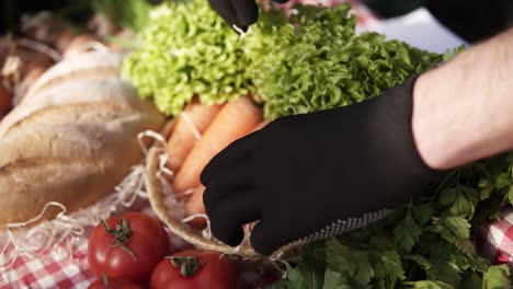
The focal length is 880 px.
Q1. Compare the black glove @ column 317, row 172 with the orange carrot @ column 198, row 197: which one is closer to the camera? Tell me briefly.
A1. the black glove

